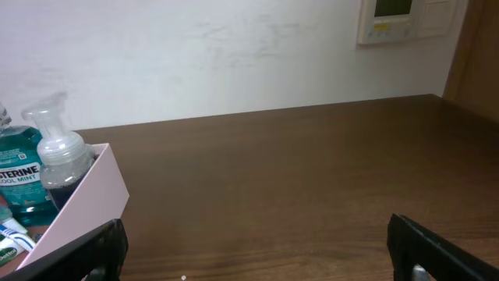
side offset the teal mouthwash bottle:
27.3 cm to the left
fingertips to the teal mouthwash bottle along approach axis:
17.7 cm
